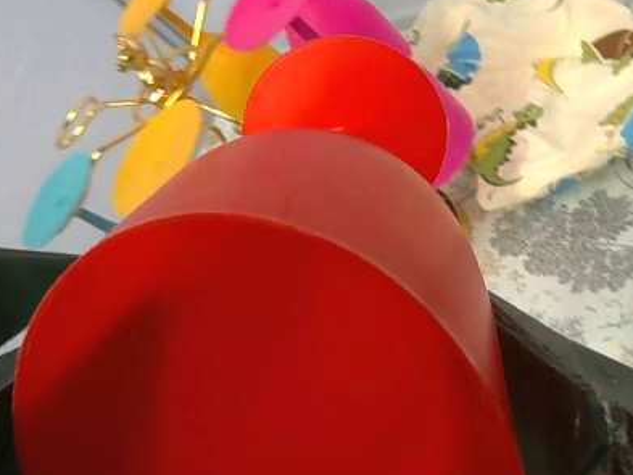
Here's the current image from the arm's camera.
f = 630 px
The range from the camera to pixel column 23, row 177 is 848 millimetres.
The range from the camera to pixel column 446, row 363 is 75 millimetres.
The range from the camera to pixel column 384, row 443 is 78 millimetres.
The range from the camera to pixel column 448, row 261 is 92 millimetres.
The range from the camera to pixel column 245, row 37 is 355 millimetres.
The range from the camera to pixel column 458, row 123 is 421 millimetres.
The camera is separated from pixel column 529, row 121 by 513 millimetres.
